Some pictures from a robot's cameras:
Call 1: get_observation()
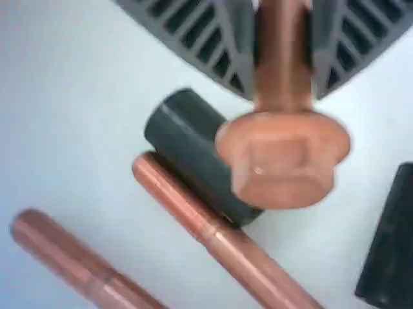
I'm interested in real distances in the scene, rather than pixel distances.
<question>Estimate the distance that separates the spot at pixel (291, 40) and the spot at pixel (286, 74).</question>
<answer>~0.4 in</answer>
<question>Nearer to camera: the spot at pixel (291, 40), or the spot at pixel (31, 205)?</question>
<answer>the spot at pixel (291, 40)</answer>
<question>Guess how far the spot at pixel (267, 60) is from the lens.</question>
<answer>~3.2 in</answer>
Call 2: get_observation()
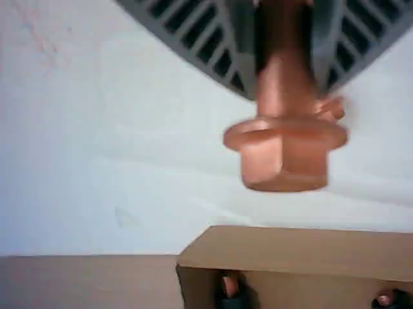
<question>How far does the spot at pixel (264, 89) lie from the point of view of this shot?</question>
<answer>~3.3 in</answer>
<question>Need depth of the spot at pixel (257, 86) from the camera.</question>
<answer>~3.4 in</answer>
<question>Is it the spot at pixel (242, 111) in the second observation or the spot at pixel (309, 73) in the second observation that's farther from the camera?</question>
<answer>the spot at pixel (242, 111) in the second observation</answer>
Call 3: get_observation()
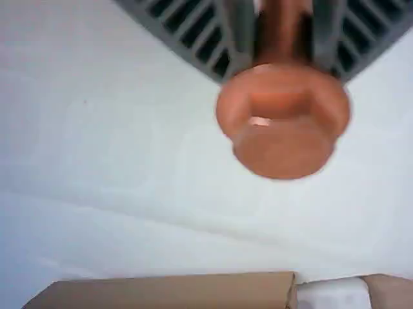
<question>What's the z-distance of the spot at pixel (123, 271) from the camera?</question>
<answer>~12.2 in</answer>
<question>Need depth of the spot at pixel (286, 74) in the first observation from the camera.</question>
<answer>~3.1 in</answer>
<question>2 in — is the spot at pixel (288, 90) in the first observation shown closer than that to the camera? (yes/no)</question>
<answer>no</answer>
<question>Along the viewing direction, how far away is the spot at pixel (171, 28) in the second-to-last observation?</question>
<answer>~2.8 in</answer>
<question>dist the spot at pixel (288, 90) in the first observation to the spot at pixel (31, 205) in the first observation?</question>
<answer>~7.0 in</answer>
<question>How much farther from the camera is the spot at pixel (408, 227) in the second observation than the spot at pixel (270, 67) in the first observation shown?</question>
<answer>10.8 in</answer>
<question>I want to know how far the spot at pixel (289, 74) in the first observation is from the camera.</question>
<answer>~3.1 in</answer>
